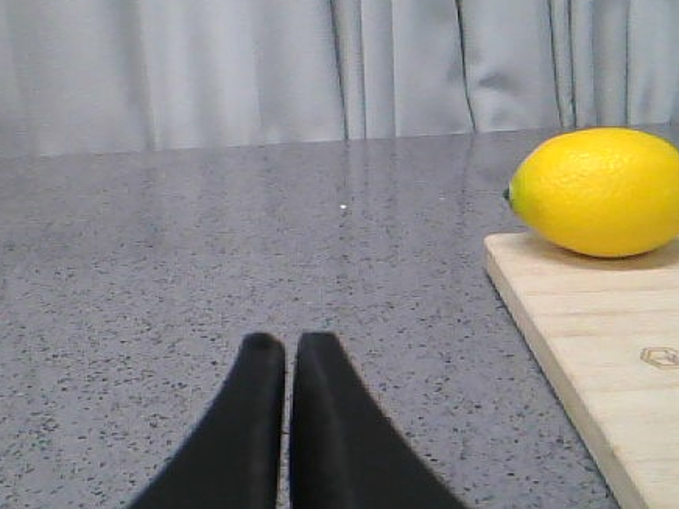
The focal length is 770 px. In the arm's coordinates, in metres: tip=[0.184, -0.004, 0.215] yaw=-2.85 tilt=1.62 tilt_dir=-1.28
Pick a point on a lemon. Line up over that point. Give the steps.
Lemon: pixel (605, 193)
Going straight down, the gripper lands: below the image
Error right in the image ≈ 0.151 m
Error up in the image ≈ 0.241 m
Image right, in the arm's axes = (cos(yaw), sin(yaw)) = (cos(-2.85), sin(-2.85)) = (-0.958, -0.287)
Image up, in the arm's axes = (-sin(yaw), cos(yaw)) = (0.287, -0.958)
Move = error right × image right + error up × image up = 0.151 × (-0.958, -0.287) + 0.241 × (0.287, -0.958) = (-0.075, -0.274) m
Target = tip + move = (0.184, -0.004) + (-0.075, -0.274) = (0.109, -0.278) m
Distance to move = √((-0.075)² + (-0.274)²) = 0.284 m
Lined up to begin with (within 0.02 m)? 0.284 ≥ 0.02, so no
